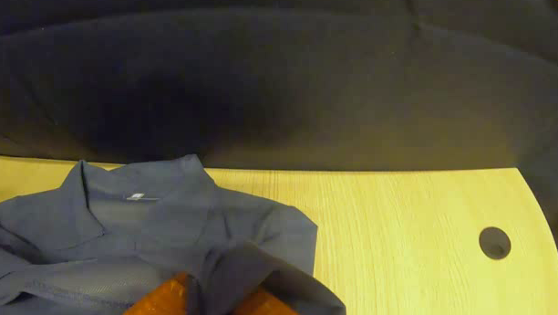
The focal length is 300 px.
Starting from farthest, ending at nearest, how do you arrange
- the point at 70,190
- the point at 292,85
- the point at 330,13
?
1. the point at 70,190
2. the point at 292,85
3. the point at 330,13

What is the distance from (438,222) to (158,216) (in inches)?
12.57

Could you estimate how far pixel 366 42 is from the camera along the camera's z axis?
7.72 inches

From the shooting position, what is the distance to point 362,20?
179 millimetres

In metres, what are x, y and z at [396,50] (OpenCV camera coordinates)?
(0.096, -0.090, 0.202)

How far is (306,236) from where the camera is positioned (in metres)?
0.276

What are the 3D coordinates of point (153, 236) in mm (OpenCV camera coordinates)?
(-126, 95, 273)

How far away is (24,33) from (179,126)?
18.4 centimetres

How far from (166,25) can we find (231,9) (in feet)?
0.157

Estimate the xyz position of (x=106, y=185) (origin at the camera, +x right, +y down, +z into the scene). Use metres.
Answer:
(-0.213, 0.043, 0.318)

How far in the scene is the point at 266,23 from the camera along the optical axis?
180mm

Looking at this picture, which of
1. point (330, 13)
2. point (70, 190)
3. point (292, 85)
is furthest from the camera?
point (70, 190)

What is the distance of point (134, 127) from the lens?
0.904 ft

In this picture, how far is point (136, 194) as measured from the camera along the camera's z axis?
12.26 inches

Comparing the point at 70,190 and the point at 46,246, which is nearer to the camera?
the point at 46,246

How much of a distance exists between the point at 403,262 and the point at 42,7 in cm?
41.0

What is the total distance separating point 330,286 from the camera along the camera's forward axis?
0.815ft

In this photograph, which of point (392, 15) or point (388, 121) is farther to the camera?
point (388, 121)

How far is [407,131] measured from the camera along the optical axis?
289 mm

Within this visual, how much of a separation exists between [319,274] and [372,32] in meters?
0.235

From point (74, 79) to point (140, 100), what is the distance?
0.069 meters

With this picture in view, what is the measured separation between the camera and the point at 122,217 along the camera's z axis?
0.288 meters

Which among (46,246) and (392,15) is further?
(46,246)
